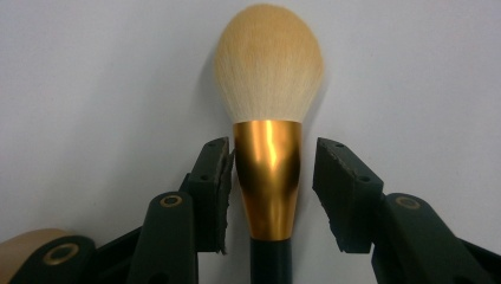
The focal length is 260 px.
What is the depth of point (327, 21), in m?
0.132
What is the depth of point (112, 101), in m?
0.132
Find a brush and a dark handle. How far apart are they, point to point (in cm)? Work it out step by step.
Brush: pixel (268, 63), depth ≈ 9.6 cm
Dark handle: pixel (269, 252), depth ≈ 9.9 cm
Difference in the image plane ≈ 7.2 cm
Depth difference = 9.9 - 9.6 = 0.3 cm
Distance = √(difference in the image plane² + depth difference²) = √(7.2² + 0.3²) = 7.2 cm
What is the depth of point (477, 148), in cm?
12.0
